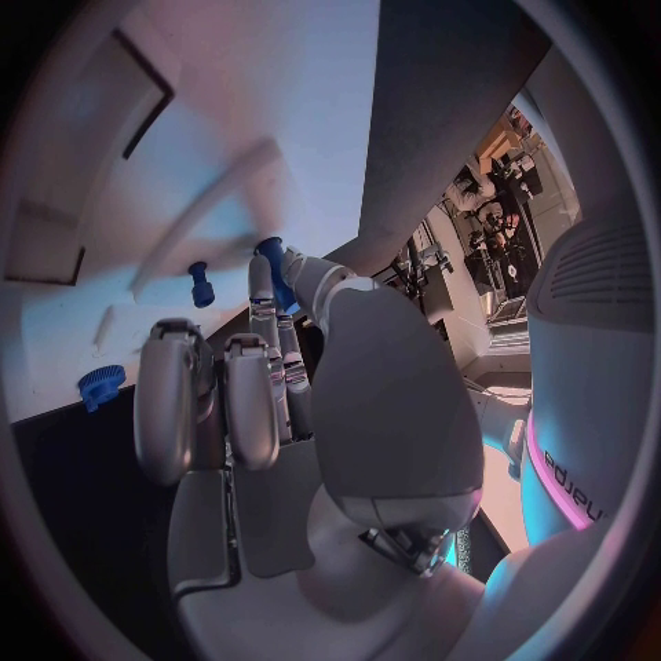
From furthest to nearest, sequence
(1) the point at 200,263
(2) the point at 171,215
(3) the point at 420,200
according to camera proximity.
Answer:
(3) the point at 420,200, (1) the point at 200,263, (2) the point at 171,215

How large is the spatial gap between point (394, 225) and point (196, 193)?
269 mm

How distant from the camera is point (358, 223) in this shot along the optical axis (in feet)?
0.607

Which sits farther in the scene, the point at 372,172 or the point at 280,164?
the point at 372,172

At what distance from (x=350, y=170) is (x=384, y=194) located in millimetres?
78

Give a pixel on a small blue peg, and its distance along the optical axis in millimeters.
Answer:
[274,260], 120 millimeters

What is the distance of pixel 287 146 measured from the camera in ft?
0.221

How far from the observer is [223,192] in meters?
0.066

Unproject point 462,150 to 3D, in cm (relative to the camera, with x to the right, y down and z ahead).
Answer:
(14.0, -14.7, 12.5)

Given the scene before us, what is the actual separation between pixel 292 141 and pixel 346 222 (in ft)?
0.357

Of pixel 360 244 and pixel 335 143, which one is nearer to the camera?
pixel 335 143

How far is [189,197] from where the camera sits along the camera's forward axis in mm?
60

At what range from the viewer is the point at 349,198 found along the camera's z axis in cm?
13.3

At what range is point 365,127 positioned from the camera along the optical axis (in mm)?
74

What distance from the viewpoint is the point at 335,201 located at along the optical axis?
127mm

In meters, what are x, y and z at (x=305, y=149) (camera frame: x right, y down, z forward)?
(-0.010, -0.070, 0.073)

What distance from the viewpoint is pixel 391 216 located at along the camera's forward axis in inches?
8.73
